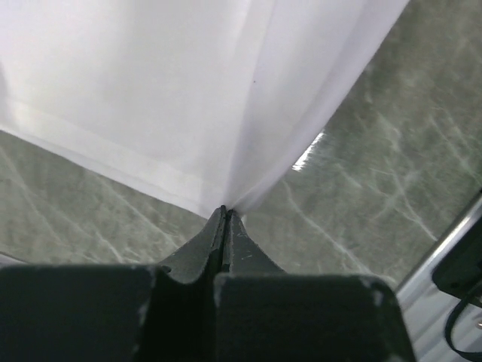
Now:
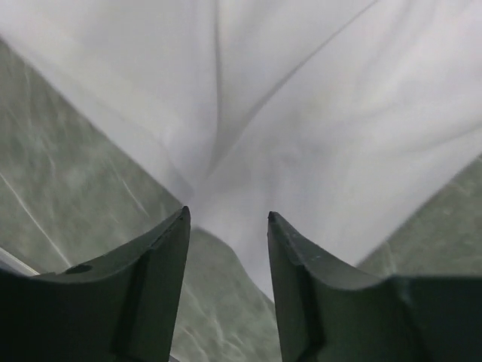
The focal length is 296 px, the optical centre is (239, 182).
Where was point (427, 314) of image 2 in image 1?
on the gripper
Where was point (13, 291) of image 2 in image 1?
on the gripper
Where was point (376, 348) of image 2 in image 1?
on the gripper
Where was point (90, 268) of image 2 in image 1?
on the gripper
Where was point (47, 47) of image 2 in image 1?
out of view
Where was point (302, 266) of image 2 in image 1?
on the gripper
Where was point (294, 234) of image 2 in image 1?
on the gripper
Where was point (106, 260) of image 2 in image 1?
on the gripper
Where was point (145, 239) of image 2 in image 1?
on the gripper
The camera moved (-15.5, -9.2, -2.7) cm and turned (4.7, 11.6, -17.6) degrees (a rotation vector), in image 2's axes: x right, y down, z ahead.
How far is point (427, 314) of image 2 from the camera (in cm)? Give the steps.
Match in image 1: it moves with the camera, so can't triangulate
Depth by eye ≈ 3.1 cm
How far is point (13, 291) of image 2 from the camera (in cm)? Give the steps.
Match in image 1: it moves with the camera, so can't triangulate
Depth by eye ≈ 4.0 cm
